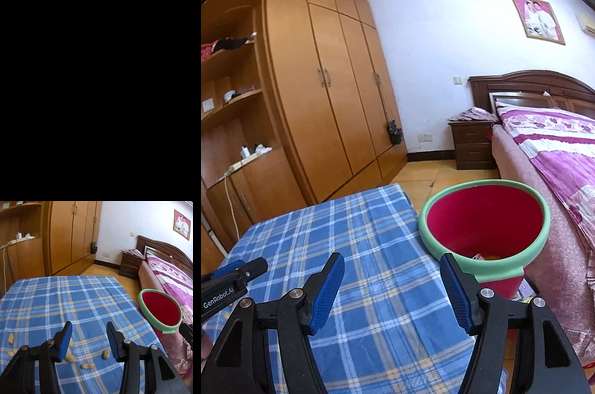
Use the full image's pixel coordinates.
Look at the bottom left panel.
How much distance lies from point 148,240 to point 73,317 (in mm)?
2220

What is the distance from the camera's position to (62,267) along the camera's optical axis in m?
1.009

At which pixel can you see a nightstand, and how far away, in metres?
[130, 266], 1.756 metres

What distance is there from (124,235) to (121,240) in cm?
12.9

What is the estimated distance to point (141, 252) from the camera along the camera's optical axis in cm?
176.1

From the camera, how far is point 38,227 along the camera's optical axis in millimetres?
548

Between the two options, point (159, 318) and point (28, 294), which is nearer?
point (28, 294)

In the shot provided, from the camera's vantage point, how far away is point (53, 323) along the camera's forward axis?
9.29 inches

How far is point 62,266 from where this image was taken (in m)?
1.020

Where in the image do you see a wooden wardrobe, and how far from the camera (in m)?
(67, 234), 0.846 m

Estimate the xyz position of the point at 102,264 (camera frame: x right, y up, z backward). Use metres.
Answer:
(0.159, 0.825, -2.243)

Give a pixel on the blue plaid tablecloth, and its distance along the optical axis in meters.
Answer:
(55, 302), 0.302 meters

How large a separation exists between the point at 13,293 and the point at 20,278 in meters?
0.464

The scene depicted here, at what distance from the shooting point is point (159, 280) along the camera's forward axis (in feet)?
3.058

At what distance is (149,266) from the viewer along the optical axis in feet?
4.605

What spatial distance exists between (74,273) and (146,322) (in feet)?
4.243

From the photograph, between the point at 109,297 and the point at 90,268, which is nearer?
the point at 109,297

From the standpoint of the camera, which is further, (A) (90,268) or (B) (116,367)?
(A) (90,268)

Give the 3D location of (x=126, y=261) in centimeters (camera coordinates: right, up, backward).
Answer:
(61.3, 72.8, -173.2)

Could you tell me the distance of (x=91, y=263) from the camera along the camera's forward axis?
2.074 metres
